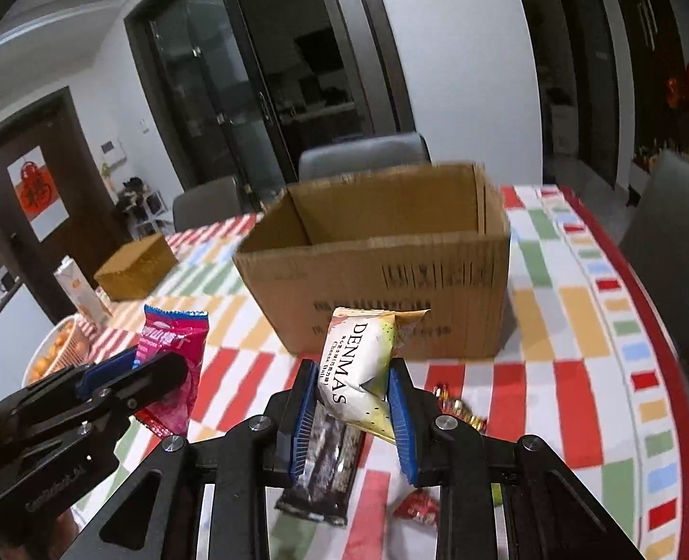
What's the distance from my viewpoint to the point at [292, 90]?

322.2cm.

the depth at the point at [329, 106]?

325.6cm.

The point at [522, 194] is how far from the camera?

51.0cm.

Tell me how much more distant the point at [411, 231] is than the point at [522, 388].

12.5cm.

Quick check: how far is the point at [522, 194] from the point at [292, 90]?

369.6cm.

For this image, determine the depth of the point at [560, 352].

24.1cm.

